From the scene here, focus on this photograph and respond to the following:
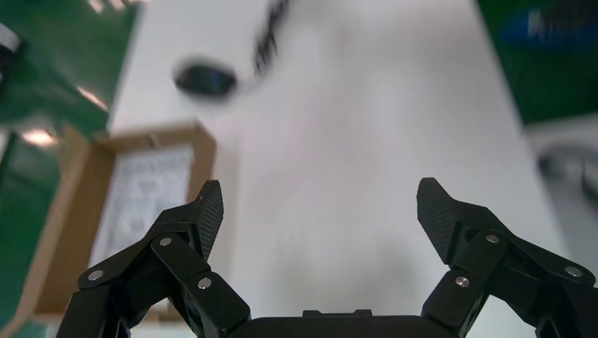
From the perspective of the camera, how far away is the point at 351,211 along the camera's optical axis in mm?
372

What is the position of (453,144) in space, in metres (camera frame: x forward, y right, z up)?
(0.385, 0.193, 0.036)

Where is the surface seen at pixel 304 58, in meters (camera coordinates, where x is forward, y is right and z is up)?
(0.474, 0.008, 0.177)

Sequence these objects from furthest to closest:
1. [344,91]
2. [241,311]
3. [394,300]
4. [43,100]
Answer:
[43,100]
[344,91]
[394,300]
[241,311]

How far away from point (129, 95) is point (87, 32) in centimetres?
203.3

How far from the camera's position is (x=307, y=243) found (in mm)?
365

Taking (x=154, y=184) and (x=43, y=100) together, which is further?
(x=43, y=100)

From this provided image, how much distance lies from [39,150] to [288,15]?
6.032ft

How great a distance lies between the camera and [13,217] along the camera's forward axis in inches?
60.59

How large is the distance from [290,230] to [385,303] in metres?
0.133

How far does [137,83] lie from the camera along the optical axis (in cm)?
51.9

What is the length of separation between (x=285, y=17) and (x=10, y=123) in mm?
2115

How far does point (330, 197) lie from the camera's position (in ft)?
1.258

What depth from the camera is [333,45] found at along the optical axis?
475 mm

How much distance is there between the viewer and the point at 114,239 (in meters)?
0.417

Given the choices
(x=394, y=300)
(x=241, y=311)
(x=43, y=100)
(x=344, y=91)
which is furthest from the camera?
(x=43, y=100)

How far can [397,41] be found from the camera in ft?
1.507

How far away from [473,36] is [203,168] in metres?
0.430

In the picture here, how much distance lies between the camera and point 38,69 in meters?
1.950

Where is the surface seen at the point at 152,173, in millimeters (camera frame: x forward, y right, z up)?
(444, -214, -1)

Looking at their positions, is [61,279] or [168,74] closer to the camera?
[61,279]

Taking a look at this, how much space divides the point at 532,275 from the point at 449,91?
0.374 metres
